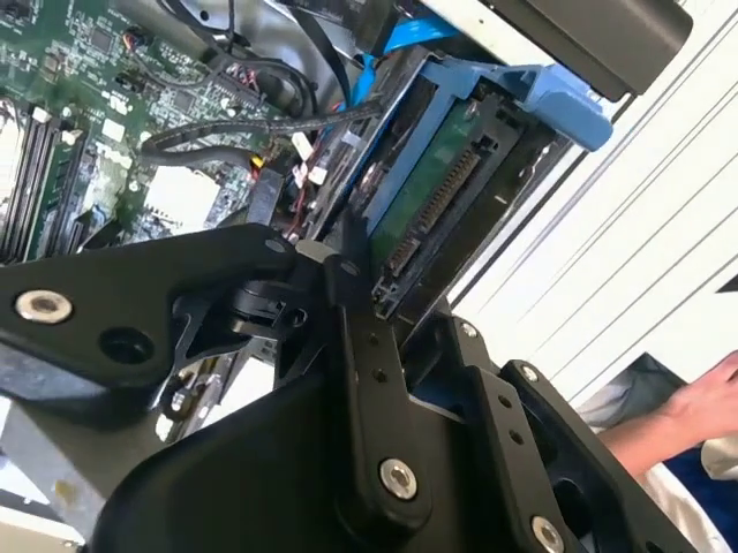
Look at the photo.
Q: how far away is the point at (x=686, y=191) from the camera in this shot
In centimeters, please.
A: 35.8 cm
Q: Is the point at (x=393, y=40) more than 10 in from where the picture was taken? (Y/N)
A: N
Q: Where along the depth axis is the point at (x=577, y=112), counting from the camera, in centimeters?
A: 9.5 cm
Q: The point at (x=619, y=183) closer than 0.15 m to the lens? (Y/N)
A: N
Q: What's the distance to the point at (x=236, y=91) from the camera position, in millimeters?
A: 307 mm
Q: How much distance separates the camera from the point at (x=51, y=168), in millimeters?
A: 314 mm
